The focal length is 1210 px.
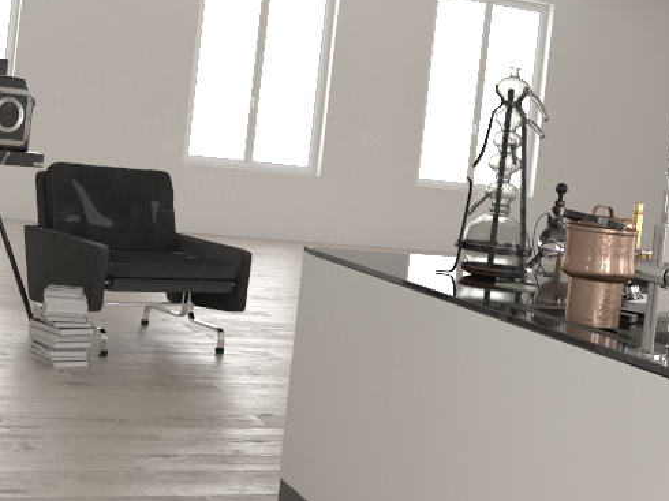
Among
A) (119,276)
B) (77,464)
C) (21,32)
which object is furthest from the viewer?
(21,32)

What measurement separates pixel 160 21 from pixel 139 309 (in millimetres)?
6706

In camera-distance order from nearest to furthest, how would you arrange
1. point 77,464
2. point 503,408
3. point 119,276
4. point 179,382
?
point 503,408 → point 77,464 → point 179,382 → point 119,276

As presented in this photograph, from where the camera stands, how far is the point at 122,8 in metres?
13.9

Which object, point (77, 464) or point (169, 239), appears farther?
point (169, 239)

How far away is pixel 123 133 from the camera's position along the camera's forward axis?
14.1 m

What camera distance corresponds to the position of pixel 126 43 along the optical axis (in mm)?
13944

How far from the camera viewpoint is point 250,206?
14.8 metres

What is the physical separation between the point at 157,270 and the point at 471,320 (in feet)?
12.1

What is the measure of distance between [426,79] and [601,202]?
10.5 ft

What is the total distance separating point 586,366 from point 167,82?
39.7 ft

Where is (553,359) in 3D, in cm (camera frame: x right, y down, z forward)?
(48, 24, 269)

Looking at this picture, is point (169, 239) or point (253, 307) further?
point (253, 307)

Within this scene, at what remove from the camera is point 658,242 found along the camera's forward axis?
2.44 meters

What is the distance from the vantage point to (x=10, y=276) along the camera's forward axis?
29.7 ft

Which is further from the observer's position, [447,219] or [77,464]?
[447,219]

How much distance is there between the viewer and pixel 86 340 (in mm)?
6156

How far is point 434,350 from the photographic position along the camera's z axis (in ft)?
10.5

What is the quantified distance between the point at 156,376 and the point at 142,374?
0.07 m

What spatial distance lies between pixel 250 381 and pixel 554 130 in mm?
10932

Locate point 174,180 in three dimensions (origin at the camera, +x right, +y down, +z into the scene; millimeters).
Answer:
(-1910, -834, 14373)

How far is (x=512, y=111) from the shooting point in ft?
12.0

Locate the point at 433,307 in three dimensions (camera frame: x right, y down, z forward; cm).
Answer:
(26, 15, 322)
